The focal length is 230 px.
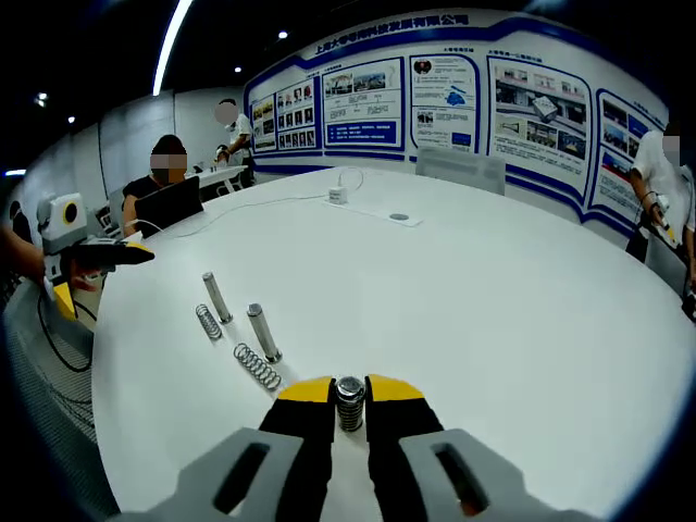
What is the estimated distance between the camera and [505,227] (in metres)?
0.438

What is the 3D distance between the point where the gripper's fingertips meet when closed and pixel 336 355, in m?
0.063

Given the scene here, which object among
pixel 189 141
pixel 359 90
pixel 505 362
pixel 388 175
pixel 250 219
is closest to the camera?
pixel 505 362

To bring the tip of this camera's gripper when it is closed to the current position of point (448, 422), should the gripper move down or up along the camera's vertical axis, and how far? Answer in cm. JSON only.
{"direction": "down", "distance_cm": 4.7}

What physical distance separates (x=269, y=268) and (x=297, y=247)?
0.221 ft

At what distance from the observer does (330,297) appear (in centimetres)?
25.1

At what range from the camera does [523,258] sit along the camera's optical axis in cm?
31.8

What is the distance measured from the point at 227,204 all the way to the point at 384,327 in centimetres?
65.0

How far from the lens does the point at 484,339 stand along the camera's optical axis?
0.188m

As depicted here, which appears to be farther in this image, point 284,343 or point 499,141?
point 499,141

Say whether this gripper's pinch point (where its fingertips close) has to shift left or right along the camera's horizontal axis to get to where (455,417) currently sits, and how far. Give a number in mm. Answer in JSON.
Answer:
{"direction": "right", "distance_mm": 71}

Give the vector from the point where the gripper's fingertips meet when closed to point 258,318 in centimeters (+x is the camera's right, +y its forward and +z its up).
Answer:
(-7.0, 2.3, 2.8)

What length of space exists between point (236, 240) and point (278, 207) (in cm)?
20.0

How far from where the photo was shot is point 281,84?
259.7cm

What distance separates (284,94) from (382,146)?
79.36 inches

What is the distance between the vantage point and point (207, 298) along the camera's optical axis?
24.7cm

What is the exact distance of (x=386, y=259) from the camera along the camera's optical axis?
0.318m

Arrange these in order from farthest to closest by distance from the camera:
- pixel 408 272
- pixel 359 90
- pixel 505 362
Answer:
pixel 359 90 > pixel 408 272 > pixel 505 362

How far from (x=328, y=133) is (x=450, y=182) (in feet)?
7.485

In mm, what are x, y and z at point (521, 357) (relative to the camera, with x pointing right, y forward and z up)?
(161, 162, -83)

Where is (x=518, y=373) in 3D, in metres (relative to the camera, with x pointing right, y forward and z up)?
(0.148, 0.149, -0.092)

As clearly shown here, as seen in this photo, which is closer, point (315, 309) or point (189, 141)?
point (315, 309)

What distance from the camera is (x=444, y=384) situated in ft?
0.506

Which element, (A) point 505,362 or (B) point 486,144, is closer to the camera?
(A) point 505,362

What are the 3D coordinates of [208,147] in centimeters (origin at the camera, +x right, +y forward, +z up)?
(-282.8, 337.9, 241.1)

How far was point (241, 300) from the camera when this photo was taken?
24.6 cm

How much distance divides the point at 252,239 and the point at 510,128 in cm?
203.6
